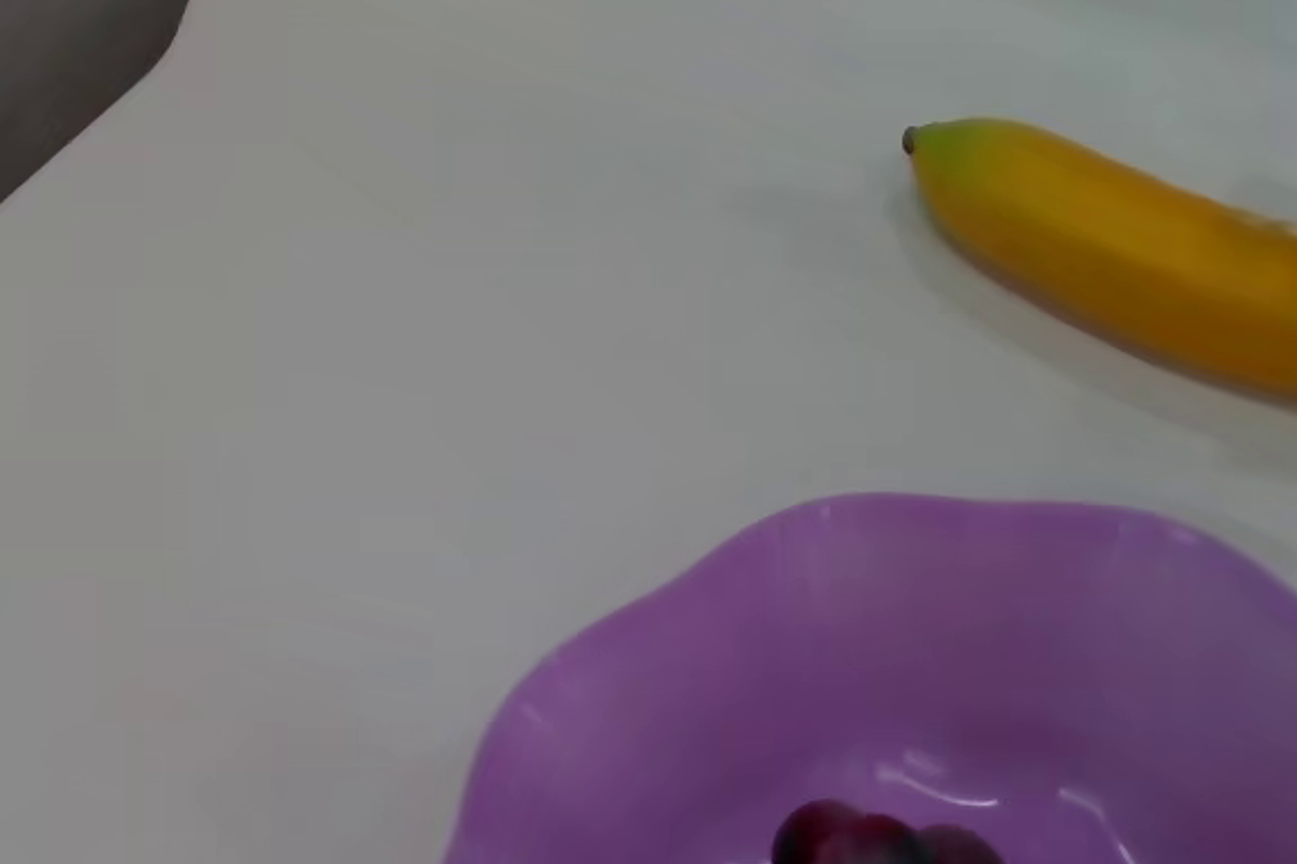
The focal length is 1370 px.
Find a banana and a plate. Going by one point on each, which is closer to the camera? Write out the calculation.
Banana: pixel (1171, 260), depth: about 34.7 cm
Plate: pixel (675, 668), depth: about 29.0 cm
Depths: 29.0 < 34.7
Closer to the camera: plate
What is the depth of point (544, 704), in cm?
27.8
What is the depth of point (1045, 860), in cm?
29.3
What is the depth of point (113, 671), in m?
0.368
